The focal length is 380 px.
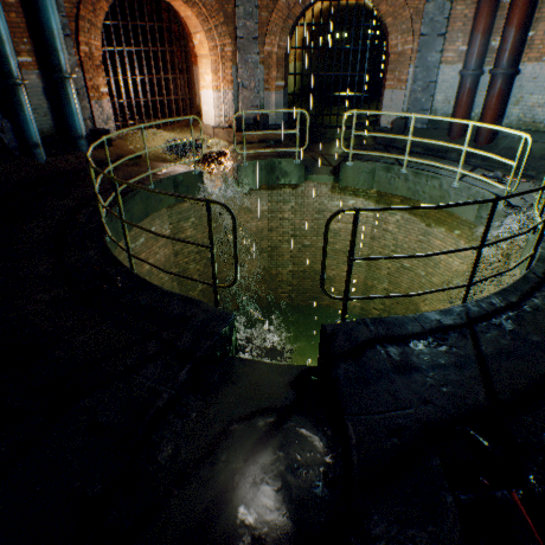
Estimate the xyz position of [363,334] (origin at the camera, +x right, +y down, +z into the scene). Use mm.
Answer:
(913, 639, 3842)

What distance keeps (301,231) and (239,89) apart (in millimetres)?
5065

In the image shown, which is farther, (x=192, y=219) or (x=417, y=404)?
(x=192, y=219)

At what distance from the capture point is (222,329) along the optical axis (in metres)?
4.00

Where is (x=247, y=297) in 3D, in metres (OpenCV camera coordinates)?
(-0.86, 0.88, 12.63)

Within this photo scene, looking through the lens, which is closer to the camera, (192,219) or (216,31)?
(192,219)

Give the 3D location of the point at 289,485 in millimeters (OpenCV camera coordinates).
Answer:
(120, 1518, 2654)

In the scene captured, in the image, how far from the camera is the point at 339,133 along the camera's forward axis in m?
15.1

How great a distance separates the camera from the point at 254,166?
1036 centimetres

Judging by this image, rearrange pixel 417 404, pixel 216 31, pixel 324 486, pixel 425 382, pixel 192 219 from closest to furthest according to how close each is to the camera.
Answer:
pixel 324 486, pixel 417 404, pixel 425 382, pixel 192 219, pixel 216 31

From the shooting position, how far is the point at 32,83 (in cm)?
904

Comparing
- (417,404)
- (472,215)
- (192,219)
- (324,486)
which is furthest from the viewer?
(192,219)

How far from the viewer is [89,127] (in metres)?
10.3

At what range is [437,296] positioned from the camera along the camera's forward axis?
10.1m

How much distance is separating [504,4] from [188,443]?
12523 millimetres

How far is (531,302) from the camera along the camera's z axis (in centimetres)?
434

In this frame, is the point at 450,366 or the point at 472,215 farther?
the point at 472,215

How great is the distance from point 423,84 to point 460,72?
119 centimetres

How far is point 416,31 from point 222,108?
6202 millimetres

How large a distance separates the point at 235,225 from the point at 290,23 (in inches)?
430

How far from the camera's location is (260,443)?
2943 millimetres

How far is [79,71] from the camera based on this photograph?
391 inches

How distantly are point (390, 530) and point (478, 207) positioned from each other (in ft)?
24.4
